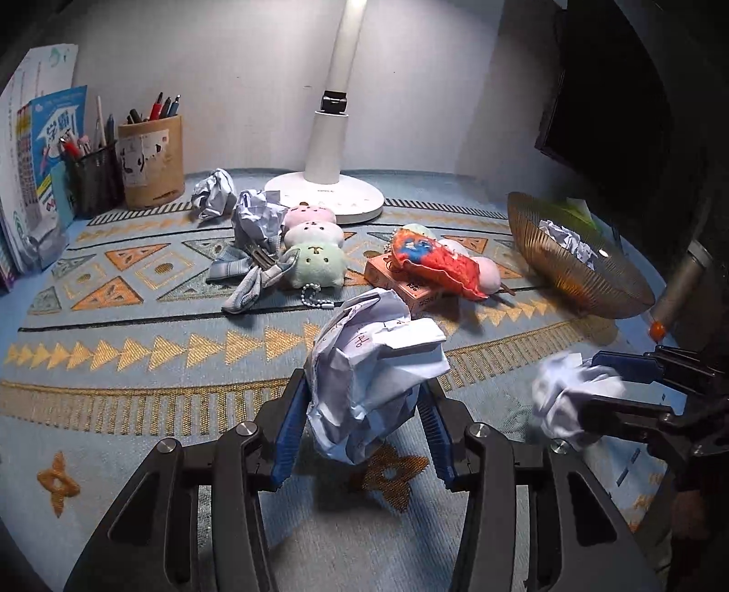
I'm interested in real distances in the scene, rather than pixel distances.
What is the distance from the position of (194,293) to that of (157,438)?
4.67 inches

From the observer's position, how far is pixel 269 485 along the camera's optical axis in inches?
2.52

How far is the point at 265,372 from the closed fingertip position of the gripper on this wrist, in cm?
6.3

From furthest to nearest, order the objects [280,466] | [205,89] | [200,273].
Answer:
[205,89], [200,273], [280,466]

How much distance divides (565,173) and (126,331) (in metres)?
0.897

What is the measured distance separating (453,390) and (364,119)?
0.413 m

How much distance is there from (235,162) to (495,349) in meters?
0.430

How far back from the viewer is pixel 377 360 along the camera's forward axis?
3.58 inches

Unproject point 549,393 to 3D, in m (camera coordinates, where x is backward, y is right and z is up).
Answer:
(-0.127, 0.107, -0.051)

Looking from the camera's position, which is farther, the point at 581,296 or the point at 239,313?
the point at 581,296

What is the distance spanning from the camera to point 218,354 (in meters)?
0.159

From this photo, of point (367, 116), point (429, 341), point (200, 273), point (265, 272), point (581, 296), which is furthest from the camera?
point (367, 116)

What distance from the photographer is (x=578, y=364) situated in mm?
128

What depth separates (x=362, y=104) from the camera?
35.9 cm

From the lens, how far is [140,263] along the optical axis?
204 millimetres

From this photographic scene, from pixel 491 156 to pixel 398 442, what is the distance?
56.9 centimetres

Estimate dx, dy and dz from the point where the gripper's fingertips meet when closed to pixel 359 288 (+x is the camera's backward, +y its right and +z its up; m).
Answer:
(-0.101, -0.001, 0.047)

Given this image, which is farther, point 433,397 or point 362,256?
point 362,256

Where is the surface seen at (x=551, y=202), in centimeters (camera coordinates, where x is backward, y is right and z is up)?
(-60.2, 52.2, 27.8)

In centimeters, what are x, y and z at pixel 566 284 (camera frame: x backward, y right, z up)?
(-24.7, 22.5, 2.1)

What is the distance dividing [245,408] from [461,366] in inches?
5.73

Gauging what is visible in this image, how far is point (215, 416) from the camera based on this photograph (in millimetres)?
129

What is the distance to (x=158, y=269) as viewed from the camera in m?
0.204

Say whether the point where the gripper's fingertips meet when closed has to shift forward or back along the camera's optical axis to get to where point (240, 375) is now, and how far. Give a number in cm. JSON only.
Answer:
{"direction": "forward", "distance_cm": 2.2}

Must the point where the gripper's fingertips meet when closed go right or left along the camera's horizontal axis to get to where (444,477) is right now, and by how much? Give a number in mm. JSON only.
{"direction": "right", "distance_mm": 25}

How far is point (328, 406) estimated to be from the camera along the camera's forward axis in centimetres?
9.4

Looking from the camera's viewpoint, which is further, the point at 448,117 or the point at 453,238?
the point at 448,117
